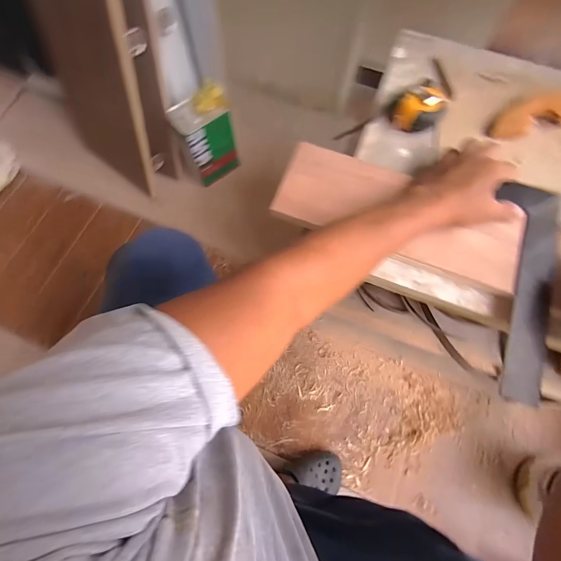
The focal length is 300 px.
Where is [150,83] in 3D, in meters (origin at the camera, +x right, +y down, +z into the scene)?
(-0.330, -0.500, 0.772)

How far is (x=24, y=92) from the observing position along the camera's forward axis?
42.29 inches

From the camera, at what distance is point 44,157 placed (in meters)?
1.03

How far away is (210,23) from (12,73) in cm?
78.1

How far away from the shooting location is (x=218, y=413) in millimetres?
173

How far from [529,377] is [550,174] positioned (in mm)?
346

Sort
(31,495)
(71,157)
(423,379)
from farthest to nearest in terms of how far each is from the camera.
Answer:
(71,157) → (423,379) → (31,495)

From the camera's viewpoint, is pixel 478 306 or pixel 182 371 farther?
pixel 478 306

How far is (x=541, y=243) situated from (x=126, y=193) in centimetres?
116.9

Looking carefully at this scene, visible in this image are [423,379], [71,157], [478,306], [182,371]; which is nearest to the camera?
[182,371]

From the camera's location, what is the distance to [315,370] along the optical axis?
33.11 inches

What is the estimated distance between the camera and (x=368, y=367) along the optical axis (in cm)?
84.6

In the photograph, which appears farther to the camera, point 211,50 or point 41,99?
point 41,99

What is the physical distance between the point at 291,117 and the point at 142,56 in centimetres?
49.0

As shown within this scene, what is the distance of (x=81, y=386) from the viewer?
133 mm

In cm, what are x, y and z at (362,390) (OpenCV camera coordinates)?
(22.2, 29.9, 82.9)

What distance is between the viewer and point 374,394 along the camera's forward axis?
2.701ft

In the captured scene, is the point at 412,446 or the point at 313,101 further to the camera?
the point at 313,101

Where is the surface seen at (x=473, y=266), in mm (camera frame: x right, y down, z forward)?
(256, -19, 404)

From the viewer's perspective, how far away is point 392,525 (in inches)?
16.13

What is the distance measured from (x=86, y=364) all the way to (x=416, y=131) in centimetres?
54.3

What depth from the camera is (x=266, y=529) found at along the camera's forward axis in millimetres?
277

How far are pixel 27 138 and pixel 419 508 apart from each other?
1587 millimetres
